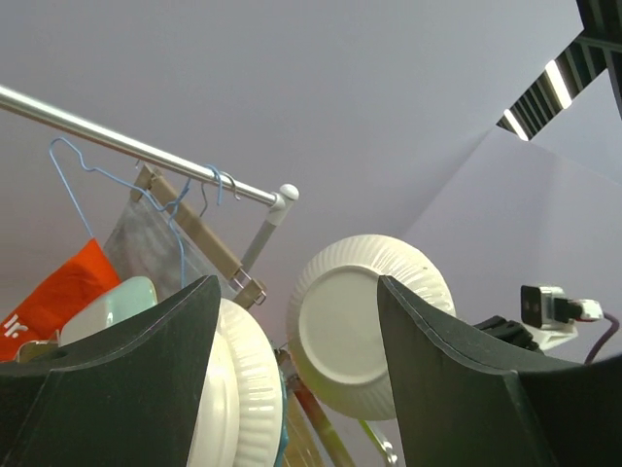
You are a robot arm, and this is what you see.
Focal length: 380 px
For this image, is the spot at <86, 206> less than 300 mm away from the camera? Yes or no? No
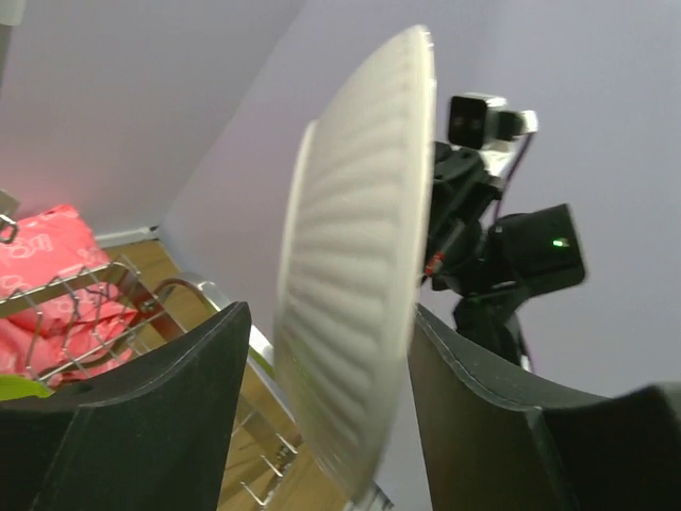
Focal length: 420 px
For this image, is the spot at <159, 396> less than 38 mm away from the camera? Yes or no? No
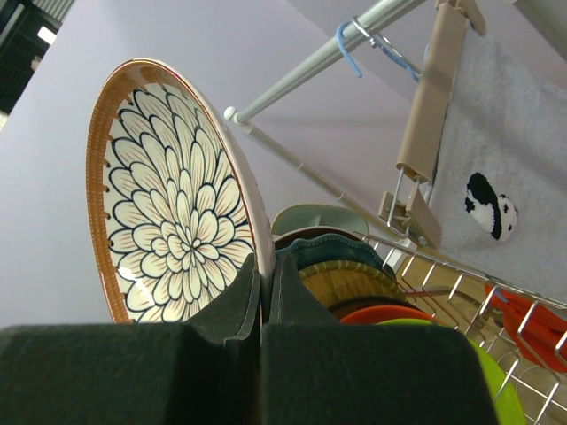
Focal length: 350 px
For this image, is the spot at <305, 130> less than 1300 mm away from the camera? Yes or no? Yes
